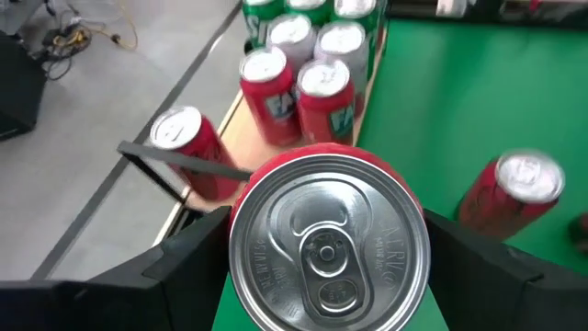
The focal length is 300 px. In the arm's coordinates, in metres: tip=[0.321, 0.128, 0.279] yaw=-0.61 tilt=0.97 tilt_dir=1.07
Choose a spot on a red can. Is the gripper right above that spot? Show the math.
Red can: pixel (515, 191)
Where the gripper would land: (324, 219)
Error right in the image ≈ 0.164 m
Error up in the image ≈ 0.088 m
Image right, in the arm's axes = (cos(yaw), sin(yaw)) = (cos(-0.61), sin(-0.61)) = (0.820, -0.573)
Image up, in the arm's axes = (-sin(yaw), cos(yaw)) = (0.573, 0.820)
Move = error right * image right + error up * image up = 0.164 * (0.820, -0.573) + 0.088 * (0.573, 0.820) = (0.185, -0.022) m
Goal = tip + move = (0.321, 0.128) + (0.185, -0.022) = (0.506, 0.106) m
Length of the move = sqrt(0.185^2 + (-0.022)^2) = 0.186 m
Lined up (within 0.02 m)? 0.186 >= 0.02, so no
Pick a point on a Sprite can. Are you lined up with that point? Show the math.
Sprite can: pixel (262, 17)
Where the gripper would land: (324, 219)
Error right in the image ≈ -0.077 m
Error up in the image ≈ 0.362 m
Image right, in the arm's axes = (cos(yaw), sin(yaw)) = (cos(-0.61), sin(-0.61)) = (0.820, -0.573)
Image up, in the arm's axes = (-sin(yaw), cos(yaw)) = (0.573, 0.820)
Move = error right * image right + error up * image up = -0.077 * (0.820, -0.573) + 0.362 * (0.573, 0.820) = (0.144, 0.341) m
Goal = tip + move = (0.321, 0.128) + (0.144, 0.341) = (0.465, 0.469) m
Length of the move = sqrt(0.144^2 + 0.341^2) = 0.370 m
Lined up (within 0.02 m)? 0.370 >= 0.02, so no
